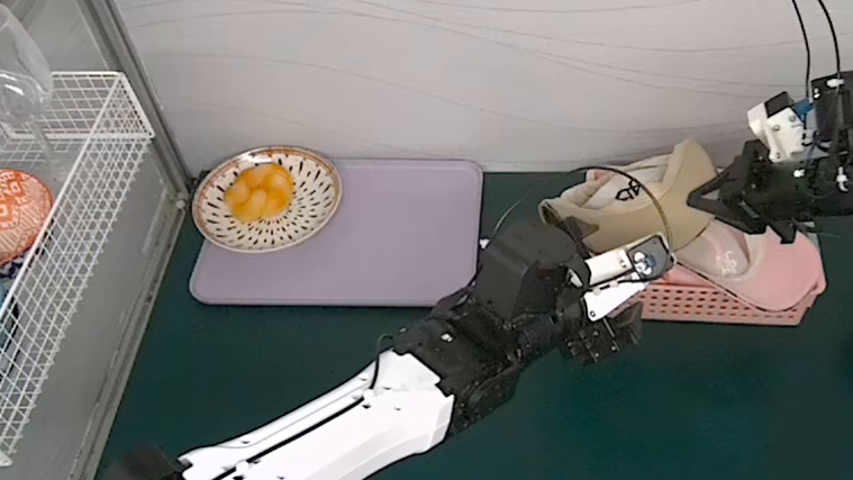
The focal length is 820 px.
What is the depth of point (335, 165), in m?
1.198
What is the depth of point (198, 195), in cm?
115.5
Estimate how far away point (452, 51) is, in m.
1.101
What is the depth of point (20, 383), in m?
0.615
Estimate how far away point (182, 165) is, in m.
1.229
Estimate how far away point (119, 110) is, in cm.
77.3
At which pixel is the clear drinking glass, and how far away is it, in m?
(12, 77), 0.699 m
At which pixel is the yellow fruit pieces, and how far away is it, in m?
(264, 191), 1.159 m
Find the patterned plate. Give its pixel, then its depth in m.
(254, 202), 1.149 m
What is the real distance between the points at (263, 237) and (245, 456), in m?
0.715
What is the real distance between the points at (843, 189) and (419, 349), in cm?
36.5
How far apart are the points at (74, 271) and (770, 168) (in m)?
0.626
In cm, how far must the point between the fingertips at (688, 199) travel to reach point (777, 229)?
10.6
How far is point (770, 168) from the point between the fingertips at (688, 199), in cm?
11.4
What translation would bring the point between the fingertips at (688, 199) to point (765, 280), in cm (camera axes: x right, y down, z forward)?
11.9, 9.1, 13.0
